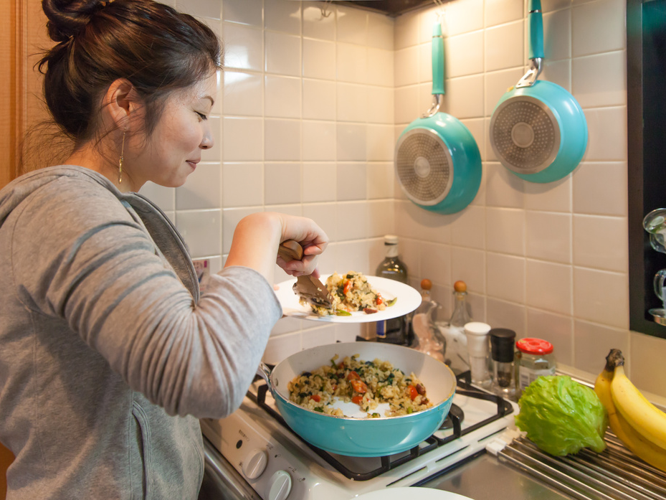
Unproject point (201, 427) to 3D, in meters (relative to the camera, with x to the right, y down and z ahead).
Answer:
(-0.29, 0.40, 1.10)

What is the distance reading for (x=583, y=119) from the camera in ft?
3.58

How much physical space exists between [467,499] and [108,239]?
61cm

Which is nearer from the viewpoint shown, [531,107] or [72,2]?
[72,2]

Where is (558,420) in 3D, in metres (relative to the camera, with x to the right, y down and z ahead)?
(0.41, 0.31, 0.89)

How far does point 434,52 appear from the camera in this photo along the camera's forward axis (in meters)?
1.37

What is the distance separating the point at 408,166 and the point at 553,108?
466 mm

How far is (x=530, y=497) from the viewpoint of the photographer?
32.4 inches

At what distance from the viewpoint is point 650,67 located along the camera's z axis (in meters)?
1.01

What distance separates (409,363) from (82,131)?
0.79 m

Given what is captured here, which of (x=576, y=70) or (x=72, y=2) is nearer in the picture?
(x=72, y=2)

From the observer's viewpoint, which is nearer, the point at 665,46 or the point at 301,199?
the point at 665,46

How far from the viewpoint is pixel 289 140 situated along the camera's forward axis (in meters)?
1.39

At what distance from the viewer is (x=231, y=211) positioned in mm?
1309

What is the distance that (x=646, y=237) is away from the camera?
1.03 m

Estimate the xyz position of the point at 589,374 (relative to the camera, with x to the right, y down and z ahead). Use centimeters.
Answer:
(60, 29, 115)

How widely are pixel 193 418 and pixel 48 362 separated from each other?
302 millimetres

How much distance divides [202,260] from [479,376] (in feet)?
2.52

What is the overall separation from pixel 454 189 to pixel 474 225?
0.42ft

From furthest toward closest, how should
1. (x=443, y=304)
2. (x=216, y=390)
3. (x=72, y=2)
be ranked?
(x=443, y=304)
(x=72, y=2)
(x=216, y=390)

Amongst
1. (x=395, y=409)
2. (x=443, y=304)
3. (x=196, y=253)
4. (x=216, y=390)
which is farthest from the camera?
(x=443, y=304)

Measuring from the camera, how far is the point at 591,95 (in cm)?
108

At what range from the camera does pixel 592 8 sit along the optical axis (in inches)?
41.8
